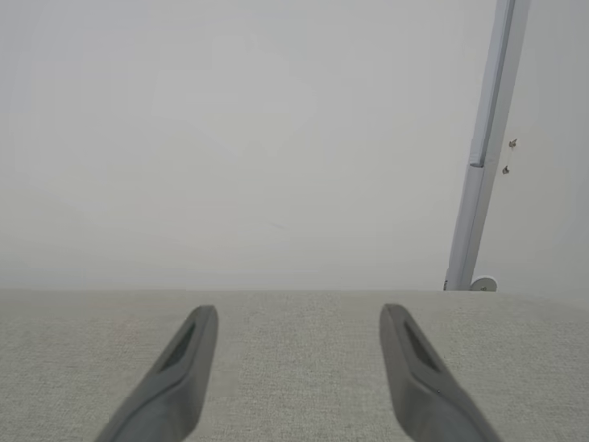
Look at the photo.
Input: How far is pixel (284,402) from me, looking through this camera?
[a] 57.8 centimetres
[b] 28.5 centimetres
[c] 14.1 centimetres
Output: [b] 28.5 centimetres
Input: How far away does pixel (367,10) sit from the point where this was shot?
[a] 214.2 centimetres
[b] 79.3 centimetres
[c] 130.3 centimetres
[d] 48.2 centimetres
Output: [d] 48.2 centimetres
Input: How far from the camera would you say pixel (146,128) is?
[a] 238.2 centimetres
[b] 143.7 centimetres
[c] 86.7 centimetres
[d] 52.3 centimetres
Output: [d] 52.3 centimetres
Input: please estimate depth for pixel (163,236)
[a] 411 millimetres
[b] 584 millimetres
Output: [b] 584 millimetres
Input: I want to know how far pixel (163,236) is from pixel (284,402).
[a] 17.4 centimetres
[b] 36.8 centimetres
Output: [b] 36.8 centimetres
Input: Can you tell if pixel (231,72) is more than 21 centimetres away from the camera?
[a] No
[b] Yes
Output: [b] Yes
